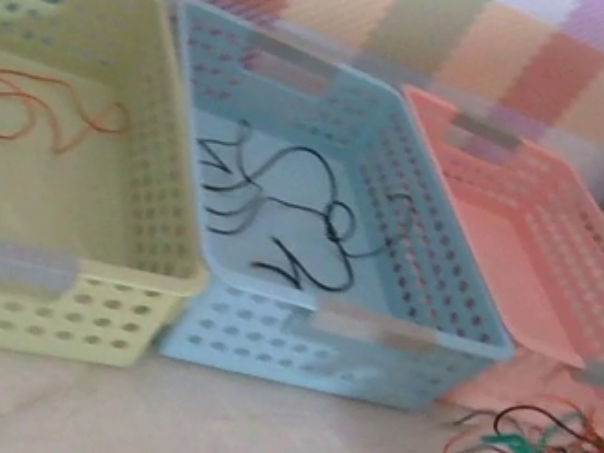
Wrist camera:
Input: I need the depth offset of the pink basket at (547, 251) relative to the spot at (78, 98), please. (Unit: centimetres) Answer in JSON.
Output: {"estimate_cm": 19}
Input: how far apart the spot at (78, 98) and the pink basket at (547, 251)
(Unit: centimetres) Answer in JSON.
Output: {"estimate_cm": 46}
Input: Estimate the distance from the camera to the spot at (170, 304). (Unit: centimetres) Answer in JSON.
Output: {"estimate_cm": 34}
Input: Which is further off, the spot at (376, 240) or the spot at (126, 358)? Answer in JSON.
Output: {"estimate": "spot at (376, 240)"}
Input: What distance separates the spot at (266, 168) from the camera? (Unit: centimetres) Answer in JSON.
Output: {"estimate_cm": 60}
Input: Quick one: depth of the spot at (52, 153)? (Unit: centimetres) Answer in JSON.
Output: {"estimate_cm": 47}
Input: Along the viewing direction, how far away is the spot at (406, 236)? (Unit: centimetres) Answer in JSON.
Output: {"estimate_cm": 56}
